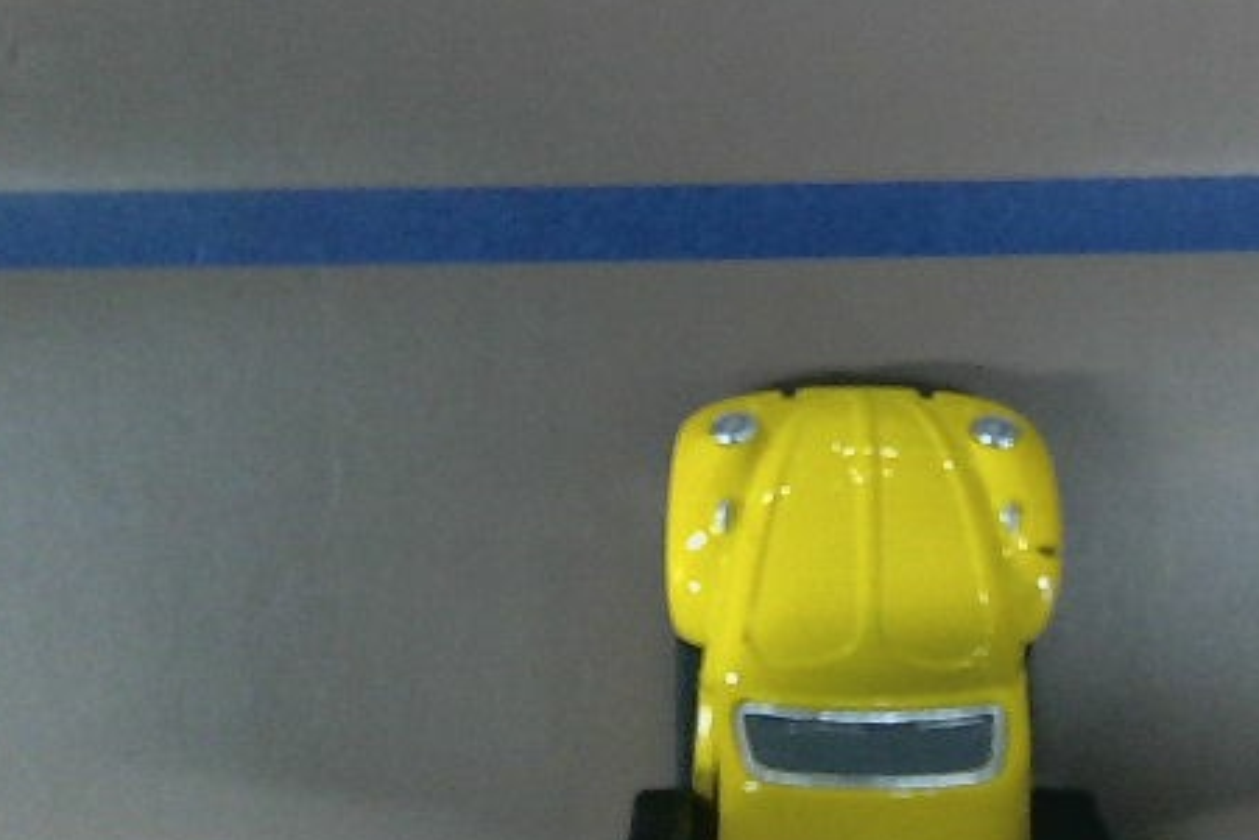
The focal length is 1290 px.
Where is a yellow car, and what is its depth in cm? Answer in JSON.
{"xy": [858, 612], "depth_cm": 14.4}
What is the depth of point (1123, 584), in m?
0.179
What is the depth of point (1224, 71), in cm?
17.5
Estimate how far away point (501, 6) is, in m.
0.173
